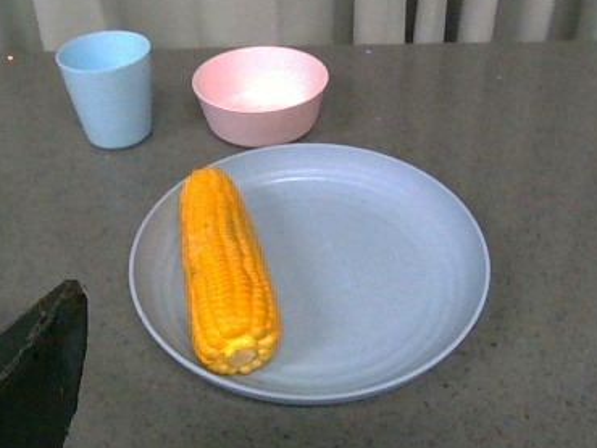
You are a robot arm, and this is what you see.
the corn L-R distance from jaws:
4.1 cm to the left
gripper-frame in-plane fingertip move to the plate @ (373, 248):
4.2 cm to the right / 20.3 cm down
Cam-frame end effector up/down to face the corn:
down
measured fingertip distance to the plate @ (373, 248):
33.6 cm
